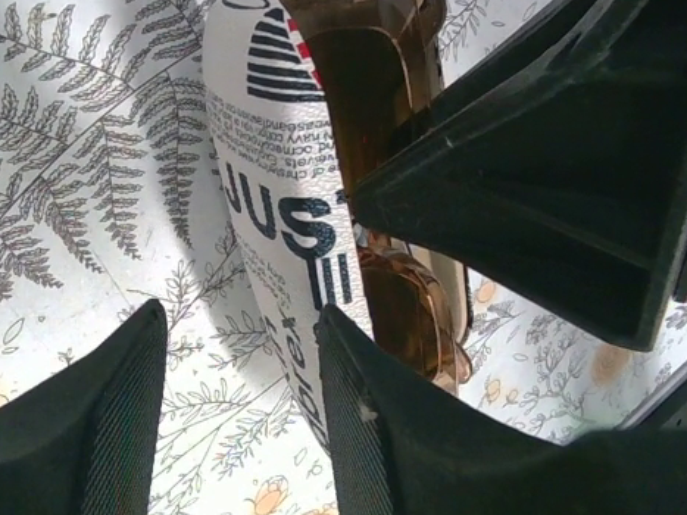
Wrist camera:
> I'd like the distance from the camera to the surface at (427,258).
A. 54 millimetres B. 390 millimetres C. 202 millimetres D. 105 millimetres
C
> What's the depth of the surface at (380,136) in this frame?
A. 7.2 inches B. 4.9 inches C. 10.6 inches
A
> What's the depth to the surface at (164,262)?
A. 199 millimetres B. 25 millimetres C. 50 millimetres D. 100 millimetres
A
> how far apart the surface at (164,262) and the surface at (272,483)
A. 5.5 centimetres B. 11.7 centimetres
B
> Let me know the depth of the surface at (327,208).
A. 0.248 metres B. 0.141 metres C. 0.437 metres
B
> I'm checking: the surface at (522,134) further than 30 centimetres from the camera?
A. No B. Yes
A
